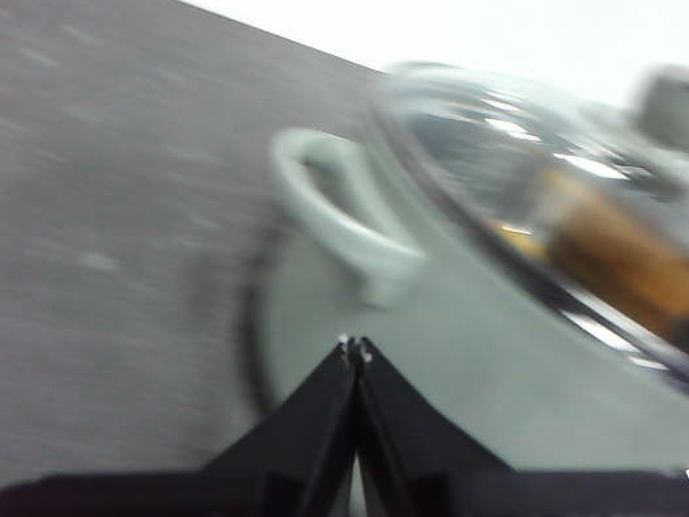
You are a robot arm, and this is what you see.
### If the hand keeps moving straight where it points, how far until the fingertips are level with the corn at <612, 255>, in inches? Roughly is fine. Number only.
5

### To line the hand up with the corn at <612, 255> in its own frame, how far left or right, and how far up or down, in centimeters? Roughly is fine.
11 to the right / 3 down

